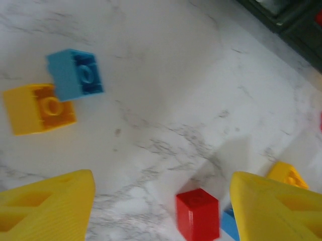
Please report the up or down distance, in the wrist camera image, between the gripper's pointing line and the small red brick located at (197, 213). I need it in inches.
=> 3.4 in down.
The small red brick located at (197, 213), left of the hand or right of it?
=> Right.
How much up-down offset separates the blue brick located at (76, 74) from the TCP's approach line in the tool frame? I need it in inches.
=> 1.4 in up.
